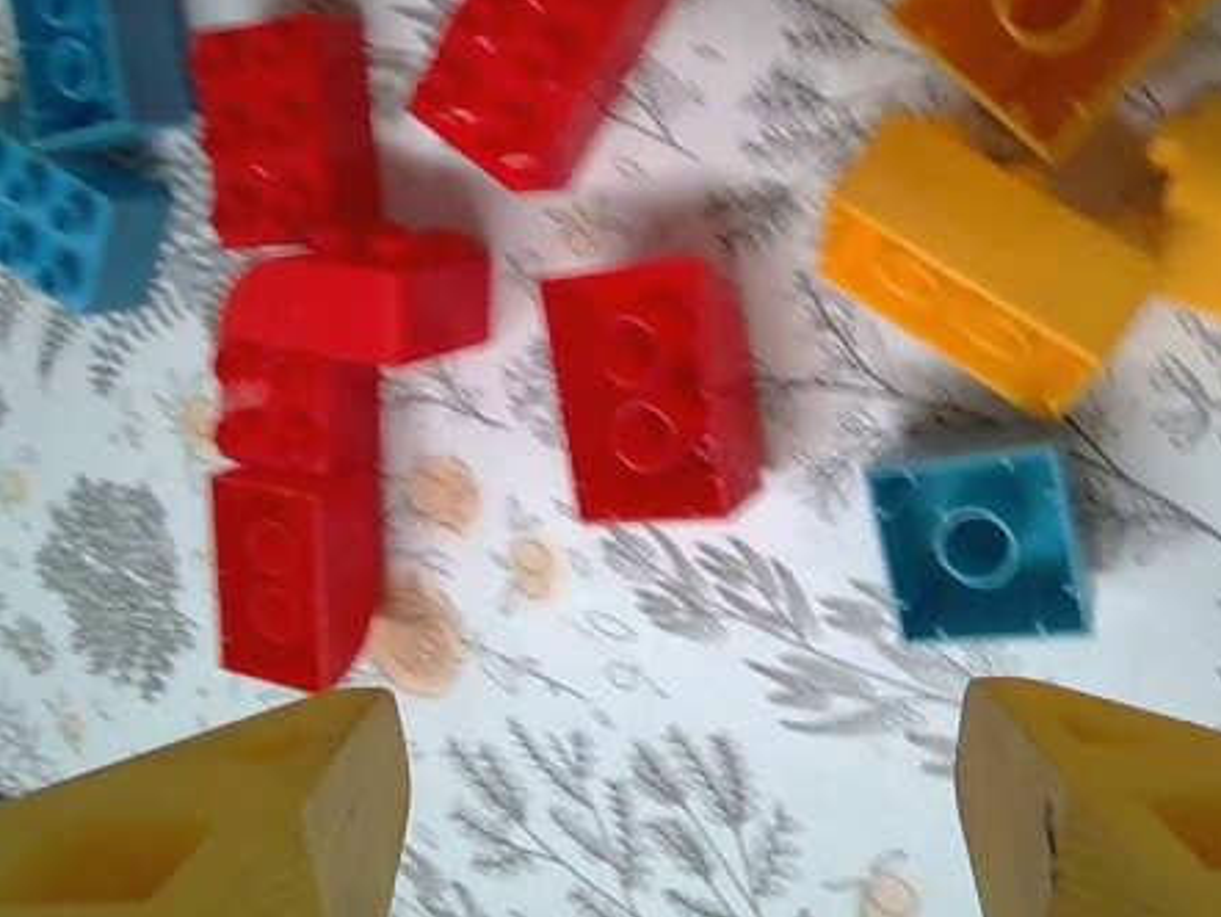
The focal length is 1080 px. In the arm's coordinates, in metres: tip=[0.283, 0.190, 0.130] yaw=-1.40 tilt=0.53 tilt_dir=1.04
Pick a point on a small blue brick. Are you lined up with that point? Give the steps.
Small blue brick: pixel (976, 539)
Spot straight below the gripper: (909, 476)
Error right in the picture ≈ 0.011 m
Error up in the picture ≈ -0.010 m
Picture right, in the arm's axes = (cos(yaw), sin(yaw)) = (cos(-1.40), sin(-1.40)) = (0.170, -0.985)
Picture up, in the arm's axes = (-sin(yaw), cos(yaw)) = (0.985, 0.170)
Move = error right · picture right + error up · picture up = 0.011 · (0.170, -0.985) + (-0.010) · (0.985, 0.170) = (-0.008, -0.013) m
Goal = tip + move = (0.283, 0.190) + (-0.008, -0.013) = (0.275, 0.177) m
Length of the move = √((-0.008)² + (-0.013)²) = 0.015 m
Lined up (within 0.02 m)? 0.015 < 0.02, so yes
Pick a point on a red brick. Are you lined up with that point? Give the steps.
Red brick: pixel (650, 385)
Spot straight below the gripper: (909, 476)
Error right in the picture ≈ -0.046 m
Error up in the picture ≈ 0.014 m
Picture right, in the arm's axes = (cos(yaw), sin(yaw)) = (cos(-1.40), sin(-1.40)) = (0.170, -0.985)
Picture up, in the arm's axes = (-sin(yaw), cos(yaw)) = (0.985, 0.170)
Move = error right · picture right + error up · picture up = -0.046 · (0.170, -0.985) + 0.014 · (0.985, 0.170) = (0.006, 0.048) m
Goal = tip + move = (0.283, 0.190) + (0.006, 0.048) = (0.289, 0.238) m
Length of the move = √(0.006² + 0.048²) = 0.048 m
Lined up (within 0.02 m)? 0.048 ≥ 0.02, so no
